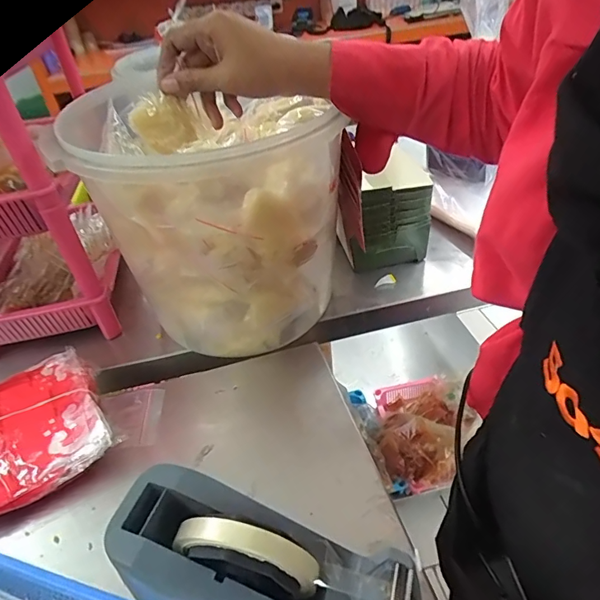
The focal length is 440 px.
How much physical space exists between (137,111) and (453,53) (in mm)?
280

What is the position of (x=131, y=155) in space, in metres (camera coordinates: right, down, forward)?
(-0.138, -0.119, 0.358)

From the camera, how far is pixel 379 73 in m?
0.38

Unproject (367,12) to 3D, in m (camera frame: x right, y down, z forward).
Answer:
(0.368, -1.573, 2.379)

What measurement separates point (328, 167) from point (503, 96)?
16.0 cm

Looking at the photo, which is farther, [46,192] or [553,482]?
[46,192]

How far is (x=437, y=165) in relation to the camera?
0.72m

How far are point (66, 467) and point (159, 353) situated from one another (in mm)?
172

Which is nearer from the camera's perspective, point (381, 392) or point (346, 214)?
point (346, 214)

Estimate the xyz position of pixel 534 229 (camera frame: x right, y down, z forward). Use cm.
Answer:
(12.5, -3.8, 23.2)

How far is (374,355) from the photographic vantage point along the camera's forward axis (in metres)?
1.26

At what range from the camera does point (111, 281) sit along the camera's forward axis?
57.2cm

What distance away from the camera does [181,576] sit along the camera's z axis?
26.7 centimetres

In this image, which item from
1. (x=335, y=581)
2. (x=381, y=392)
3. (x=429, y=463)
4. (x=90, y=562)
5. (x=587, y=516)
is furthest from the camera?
(x=381, y=392)

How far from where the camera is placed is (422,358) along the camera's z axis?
128.0 cm

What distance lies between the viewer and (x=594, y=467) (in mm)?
206

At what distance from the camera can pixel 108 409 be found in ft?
1.51

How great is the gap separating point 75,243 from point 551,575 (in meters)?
0.54

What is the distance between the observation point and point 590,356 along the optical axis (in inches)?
7.60

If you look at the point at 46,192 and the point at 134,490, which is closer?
the point at 134,490

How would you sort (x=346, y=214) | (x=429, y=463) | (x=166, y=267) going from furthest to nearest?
1. (x=429, y=463)
2. (x=346, y=214)
3. (x=166, y=267)

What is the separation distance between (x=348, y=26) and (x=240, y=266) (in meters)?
2.42

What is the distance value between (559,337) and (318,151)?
26.8 centimetres
